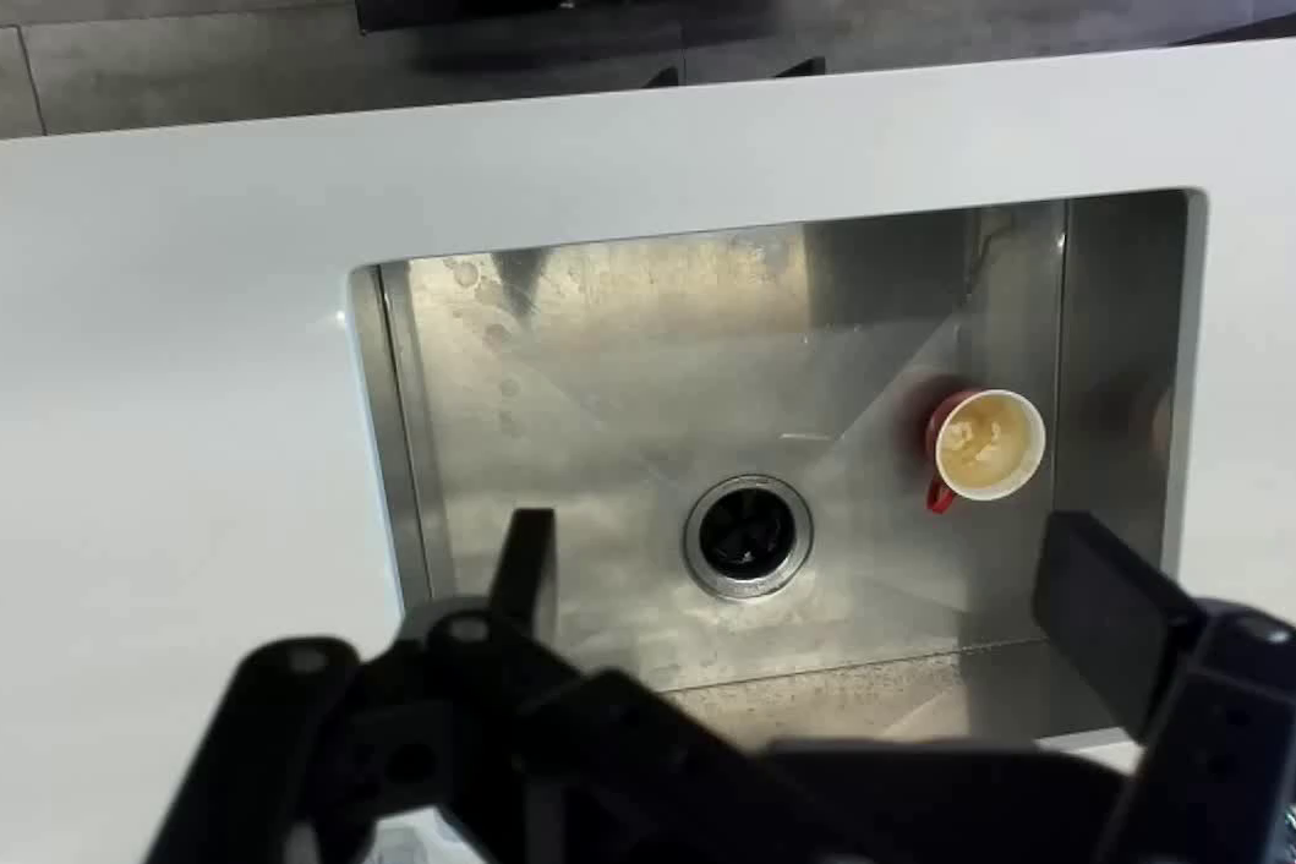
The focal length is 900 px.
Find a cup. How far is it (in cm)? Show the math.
Position in the image: (986, 420)
Opposite edges: (983, 387), (987, 500)
Span in the image = √((987 - 983)² + (500 - 387)²) = 113 px
Actual span ≈ 8.8 cm
Depth = focal length · actual span / span in the image = 900 · 8.8 / 113 = 70.1 cm
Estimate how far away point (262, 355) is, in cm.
55.1
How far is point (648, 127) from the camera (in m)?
0.539
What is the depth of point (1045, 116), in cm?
56.1
